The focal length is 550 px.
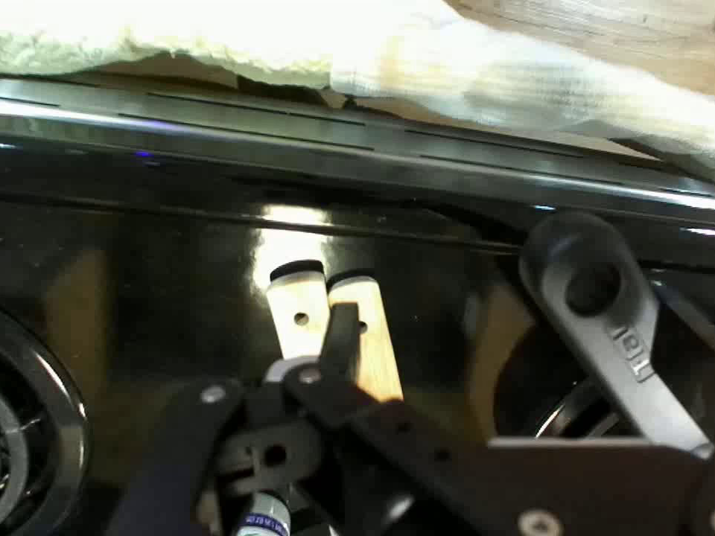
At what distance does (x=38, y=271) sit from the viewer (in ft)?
0.82

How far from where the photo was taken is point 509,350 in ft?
0.95

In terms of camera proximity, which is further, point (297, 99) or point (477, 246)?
point (297, 99)

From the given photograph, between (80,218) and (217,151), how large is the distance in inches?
2.50

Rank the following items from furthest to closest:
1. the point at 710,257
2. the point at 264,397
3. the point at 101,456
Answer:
the point at 101,456
the point at 710,257
the point at 264,397

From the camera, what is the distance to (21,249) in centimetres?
24.4

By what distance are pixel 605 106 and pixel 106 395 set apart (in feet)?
1.01

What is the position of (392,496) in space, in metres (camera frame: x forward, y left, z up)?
(0.088, -0.006, -0.037)

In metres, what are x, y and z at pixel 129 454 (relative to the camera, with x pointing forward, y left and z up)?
(0.297, 0.118, -0.097)

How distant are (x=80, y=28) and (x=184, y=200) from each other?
107mm

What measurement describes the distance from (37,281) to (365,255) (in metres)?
0.14

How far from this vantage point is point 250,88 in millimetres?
310

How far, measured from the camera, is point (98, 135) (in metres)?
0.23

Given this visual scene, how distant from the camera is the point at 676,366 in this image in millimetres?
141

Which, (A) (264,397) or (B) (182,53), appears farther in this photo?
(B) (182,53)

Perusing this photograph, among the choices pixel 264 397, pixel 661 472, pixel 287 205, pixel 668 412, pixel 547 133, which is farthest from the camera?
pixel 547 133

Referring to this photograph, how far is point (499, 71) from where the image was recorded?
28.8 centimetres

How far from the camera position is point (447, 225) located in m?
0.25

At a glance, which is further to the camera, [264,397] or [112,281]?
[112,281]

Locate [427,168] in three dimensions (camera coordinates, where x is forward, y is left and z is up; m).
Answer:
(0.259, -0.034, 0.048)

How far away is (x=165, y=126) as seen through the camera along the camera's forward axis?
0.25m

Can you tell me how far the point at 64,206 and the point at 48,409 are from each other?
10.0 cm

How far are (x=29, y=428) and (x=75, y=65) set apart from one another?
0.576 ft
